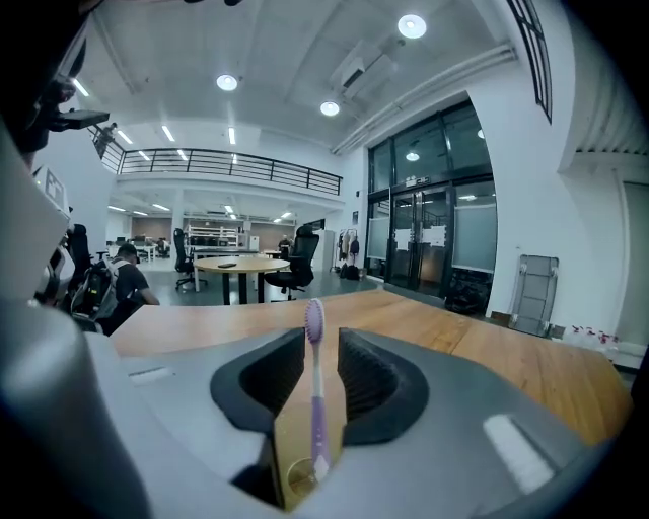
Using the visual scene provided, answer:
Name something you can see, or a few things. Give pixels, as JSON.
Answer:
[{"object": "toothbrush", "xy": [315, 396]}]

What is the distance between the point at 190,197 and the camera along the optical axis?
3855 mm

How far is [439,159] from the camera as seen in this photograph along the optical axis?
2.546 meters

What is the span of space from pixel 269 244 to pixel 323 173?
3.982m

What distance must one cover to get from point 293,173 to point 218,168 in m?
2.246

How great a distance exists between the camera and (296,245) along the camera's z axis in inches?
83.32

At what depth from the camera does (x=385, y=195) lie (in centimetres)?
388.7

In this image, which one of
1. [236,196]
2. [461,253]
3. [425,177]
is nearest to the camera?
[461,253]

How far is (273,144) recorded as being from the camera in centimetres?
411.2

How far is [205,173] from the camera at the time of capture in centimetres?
314.7

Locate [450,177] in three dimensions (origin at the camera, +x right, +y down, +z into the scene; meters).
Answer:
(2.585, -1.575, 2.331)

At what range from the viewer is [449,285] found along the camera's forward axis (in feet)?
7.045

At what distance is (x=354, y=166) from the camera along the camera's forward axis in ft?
15.178

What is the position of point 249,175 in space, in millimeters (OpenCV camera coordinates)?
(-2127, -2355, 3931)

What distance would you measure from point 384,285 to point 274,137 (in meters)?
5.619

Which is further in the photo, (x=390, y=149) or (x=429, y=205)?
(x=390, y=149)

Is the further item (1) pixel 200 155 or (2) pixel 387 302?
(1) pixel 200 155

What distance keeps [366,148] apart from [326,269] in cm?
437.6
